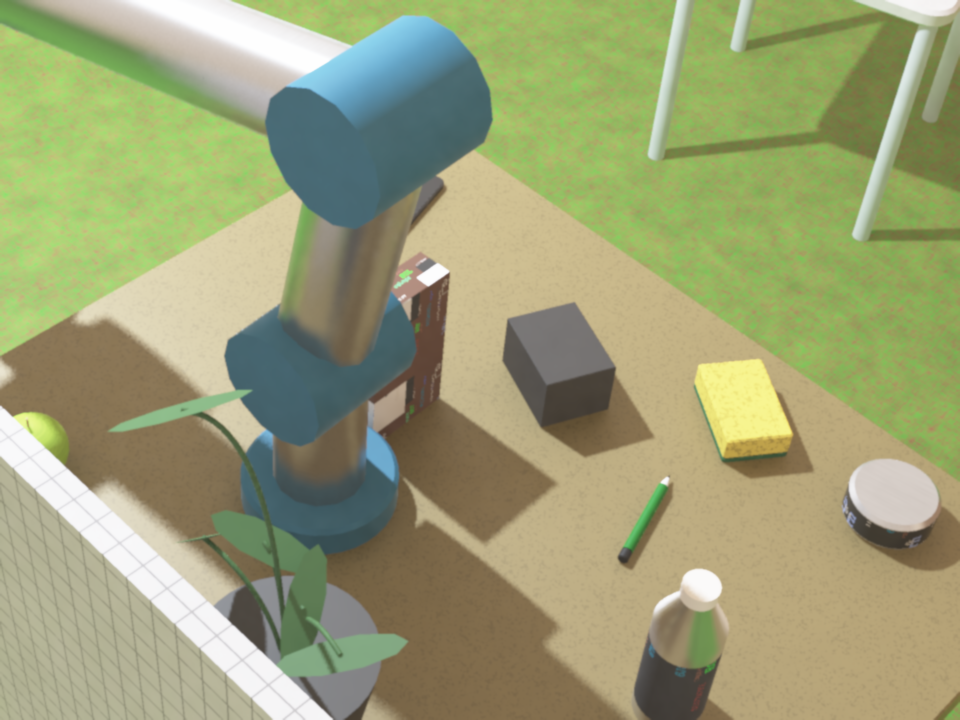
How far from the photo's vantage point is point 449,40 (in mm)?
1153

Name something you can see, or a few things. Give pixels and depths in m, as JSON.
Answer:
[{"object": "sponge", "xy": [742, 411], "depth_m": 1.590}, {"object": "box", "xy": [558, 364], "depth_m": 1.574}]

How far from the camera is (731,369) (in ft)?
5.338

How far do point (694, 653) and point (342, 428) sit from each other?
1.136 feet

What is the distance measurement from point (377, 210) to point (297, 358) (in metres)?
0.227

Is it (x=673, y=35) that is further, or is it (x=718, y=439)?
(x=673, y=35)

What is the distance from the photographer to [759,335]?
263.4cm

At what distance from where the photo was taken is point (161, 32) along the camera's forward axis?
4.036 ft

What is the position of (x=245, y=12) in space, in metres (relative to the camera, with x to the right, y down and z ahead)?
(-0.171, -0.253, 1.220)

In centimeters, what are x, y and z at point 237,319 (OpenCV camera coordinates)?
(-24.2, -4.0, 166.8)

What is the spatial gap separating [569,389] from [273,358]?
352mm

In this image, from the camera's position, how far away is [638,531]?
4.949 ft

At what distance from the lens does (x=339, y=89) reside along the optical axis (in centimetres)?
110.3

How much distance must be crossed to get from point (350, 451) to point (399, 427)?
156 mm

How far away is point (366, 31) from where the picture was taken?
122.42 inches

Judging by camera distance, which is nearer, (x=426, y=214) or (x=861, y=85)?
(x=426, y=214)

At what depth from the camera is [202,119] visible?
2897 mm
